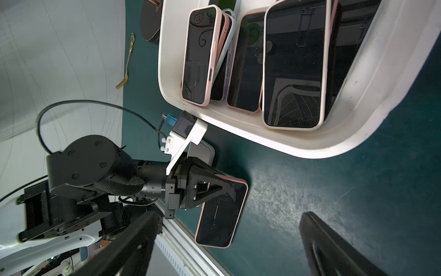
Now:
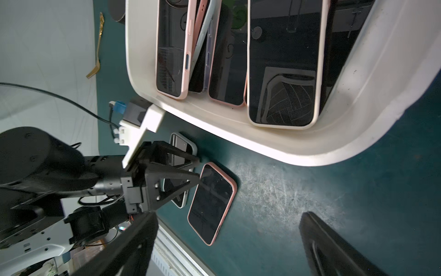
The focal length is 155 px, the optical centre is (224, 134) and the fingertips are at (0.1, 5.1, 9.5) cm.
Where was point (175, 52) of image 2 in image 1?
[192, 65]
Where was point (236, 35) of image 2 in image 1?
[248, 49]
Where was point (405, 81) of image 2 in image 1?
[389, 90]
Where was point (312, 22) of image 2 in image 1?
[319, 37]
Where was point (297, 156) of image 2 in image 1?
[305, 150]
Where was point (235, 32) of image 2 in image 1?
[248, 46]
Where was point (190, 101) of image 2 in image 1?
[211, 107]
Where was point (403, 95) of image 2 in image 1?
[387, 100]
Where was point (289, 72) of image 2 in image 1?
[298, 83]
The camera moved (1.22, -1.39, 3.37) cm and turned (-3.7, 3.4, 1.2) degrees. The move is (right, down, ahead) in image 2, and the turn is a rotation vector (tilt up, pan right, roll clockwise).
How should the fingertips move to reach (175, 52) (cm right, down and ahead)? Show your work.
In image 1: (192, 65)
Lens distortion: small
Without the rotation = (192, 65) rotated by (3.7, -3.4, -1.2) degrees = (179, 52)
Shift in x = 179 - 175 = 4 px, too small to triangulate
Depth ≈ 23.4 cm
Right of the camera ≈ -7.4 cm
Down from the camera ≈ -11.6 cm
Offset = (right, down, depth) - fingertips = (-7.4, -11.6, 23.4) - (0.1, 5.1, 9.5) = (-7.5, -16.7, 13.9) cm
If I closed now, would that point be between the fingertips? no
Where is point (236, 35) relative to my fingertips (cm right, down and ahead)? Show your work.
In image 1: (248, 49)
Lens distortion: small
Without the rotation = (248, 49) rotated by (3.7, -3.4, -1.2) degrees = (237, 36)
Shift in x = 237 - 236 = 1 px, too small to triangulate
Depth ≈ 22.8 cm
Right of the camera ≈ 1.8 cm
Down from the camera ≈ -13.7 cm
Offset = (right, down, depth) - fingertips = (1.8, -13.7, 22.8) - (0.1, 5.1, 9.5) = (1.7, -18.8, 13.3) cm
If I closed now, would that point be between the fingertips? no
